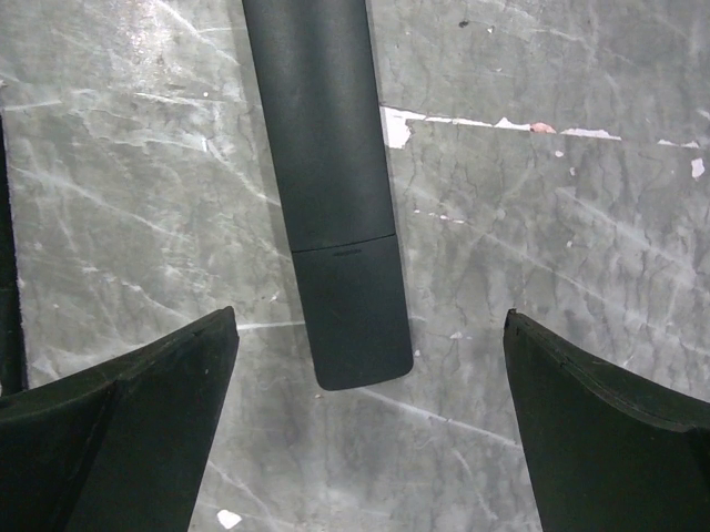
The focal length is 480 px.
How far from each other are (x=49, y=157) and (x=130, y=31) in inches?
1.98

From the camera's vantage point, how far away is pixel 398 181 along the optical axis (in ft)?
0.58

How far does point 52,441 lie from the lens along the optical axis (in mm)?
72

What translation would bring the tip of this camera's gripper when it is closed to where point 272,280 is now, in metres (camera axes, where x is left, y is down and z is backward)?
(0.035, -0.012, -0.034)

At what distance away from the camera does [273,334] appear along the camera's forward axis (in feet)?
0.62

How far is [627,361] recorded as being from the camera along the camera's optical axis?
0.21 meters

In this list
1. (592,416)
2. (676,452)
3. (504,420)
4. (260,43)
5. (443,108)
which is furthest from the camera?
(504,420)

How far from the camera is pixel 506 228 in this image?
185 mm

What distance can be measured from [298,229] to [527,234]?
9.0cm

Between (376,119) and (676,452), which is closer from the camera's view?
(676,452)

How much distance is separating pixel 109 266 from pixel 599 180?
0.615 ft

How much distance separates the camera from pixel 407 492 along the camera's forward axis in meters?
0.21

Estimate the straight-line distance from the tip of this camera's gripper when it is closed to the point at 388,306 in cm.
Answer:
3.1

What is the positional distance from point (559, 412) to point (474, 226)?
0.10 m

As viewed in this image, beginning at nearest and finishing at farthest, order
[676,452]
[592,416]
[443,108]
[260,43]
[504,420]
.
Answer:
[676,452], [592,416], [260,43], [443,108], [504,420]

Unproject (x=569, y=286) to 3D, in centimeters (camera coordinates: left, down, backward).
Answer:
(-8.9, 0.8, -19.4)

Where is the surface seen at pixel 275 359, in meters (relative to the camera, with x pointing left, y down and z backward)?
(0.031, 0.037, -0.192)

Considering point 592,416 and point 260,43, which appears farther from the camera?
point 260,43

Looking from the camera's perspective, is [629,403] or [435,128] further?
[435,128]

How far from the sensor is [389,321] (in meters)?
0.18

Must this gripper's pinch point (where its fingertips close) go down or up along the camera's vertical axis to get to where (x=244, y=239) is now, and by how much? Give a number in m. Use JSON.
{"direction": "up", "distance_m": 0.027}

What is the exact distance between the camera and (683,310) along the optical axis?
0.660 feet

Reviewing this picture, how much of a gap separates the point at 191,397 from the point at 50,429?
4.9 centimetres

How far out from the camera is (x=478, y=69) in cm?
16.9

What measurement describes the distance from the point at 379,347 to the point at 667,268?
127 mm

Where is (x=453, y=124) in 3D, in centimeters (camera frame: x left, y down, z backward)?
(-3.6, -5.2, -17.3)

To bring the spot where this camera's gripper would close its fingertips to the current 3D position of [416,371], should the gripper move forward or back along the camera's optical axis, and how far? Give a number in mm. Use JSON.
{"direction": "forward", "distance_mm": 49}
